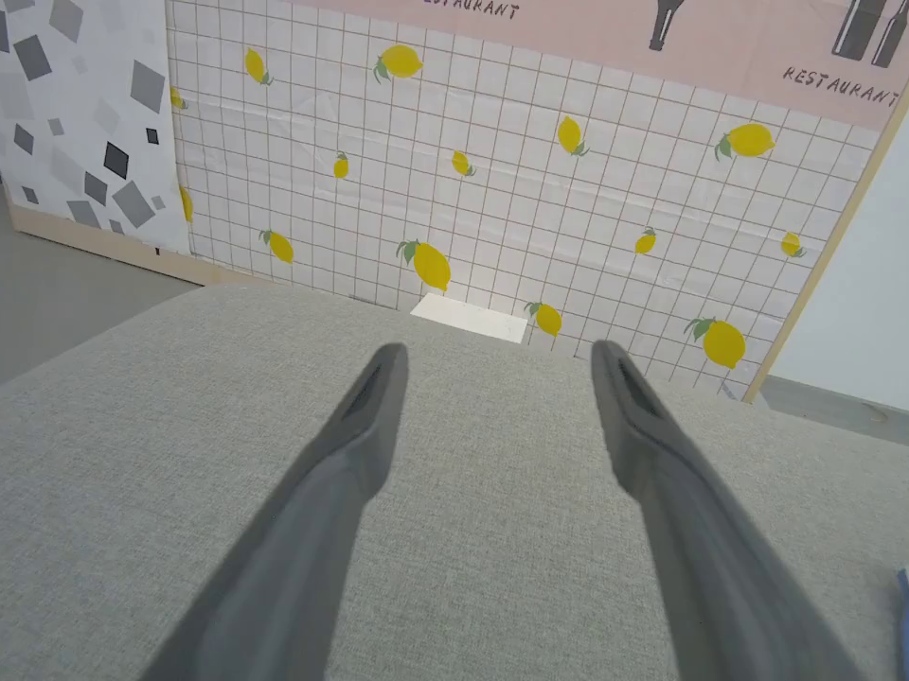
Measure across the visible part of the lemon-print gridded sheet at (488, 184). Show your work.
Physical span ≈ 123.7 cm
Edges: (185, 108), (812, 266)
Span in pixels = √((812 - 185)² + (266 - 108)²) = 647 px
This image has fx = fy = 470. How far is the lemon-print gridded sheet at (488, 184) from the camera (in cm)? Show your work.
Depth = focal length · physical span / span in pixels = 470 · 123.7 / 647 = 89.9 cm
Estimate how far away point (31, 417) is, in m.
0.26
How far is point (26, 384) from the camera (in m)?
0.28
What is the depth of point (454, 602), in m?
0.21
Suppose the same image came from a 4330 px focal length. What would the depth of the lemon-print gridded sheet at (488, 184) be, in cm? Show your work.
Depth = focal length · physical span / span in pixels = 4330 · 123.7 / 647 = 827.9 cm
